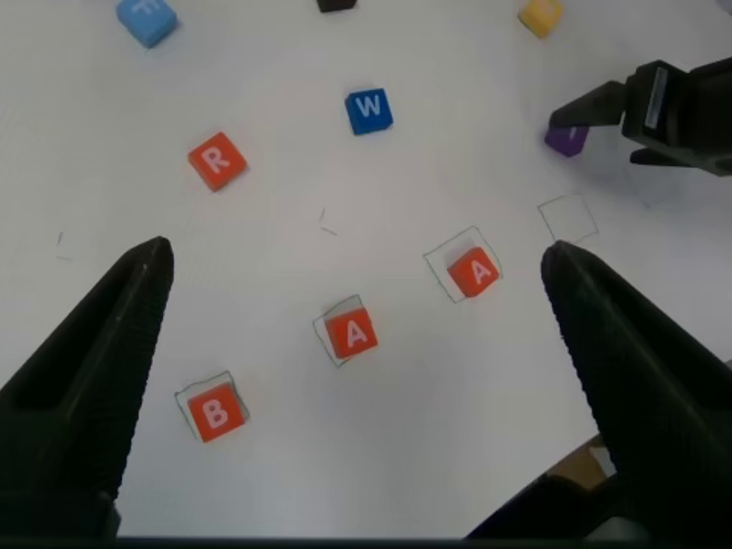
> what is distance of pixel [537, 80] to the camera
around 0.468m
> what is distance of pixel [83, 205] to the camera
around 0.315m
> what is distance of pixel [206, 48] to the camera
around 0.358m
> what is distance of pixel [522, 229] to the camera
around 0.442m
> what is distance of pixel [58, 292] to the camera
around 0.304m
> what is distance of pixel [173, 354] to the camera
around 0.326m
